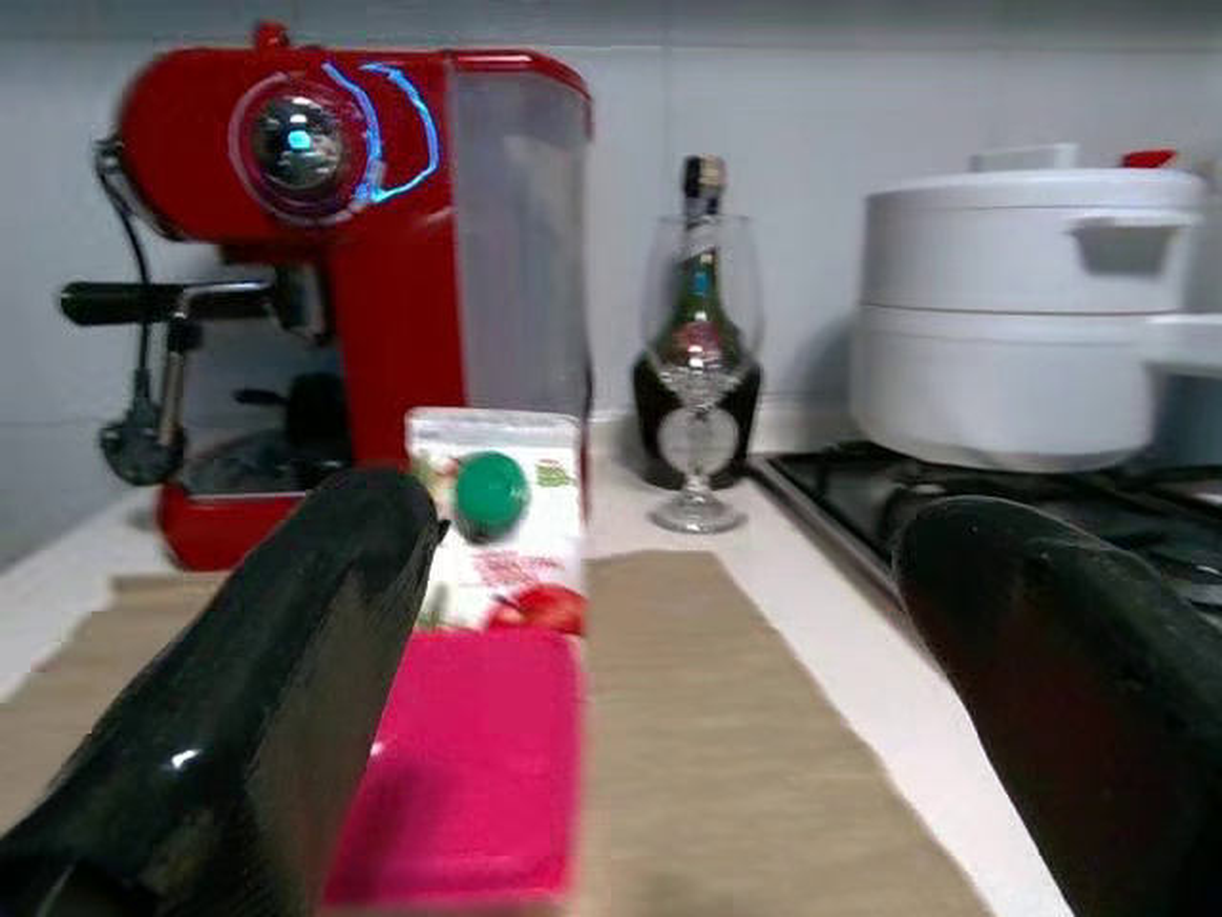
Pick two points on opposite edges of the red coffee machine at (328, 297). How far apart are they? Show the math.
Actual span ≈ 32.0 cm
Opposite edges: (62, 297), (583, 297)
Apparent span = 583 − 62 = 521 px
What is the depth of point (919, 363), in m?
0.48
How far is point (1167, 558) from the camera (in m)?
0.37
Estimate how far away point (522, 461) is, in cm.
30.1
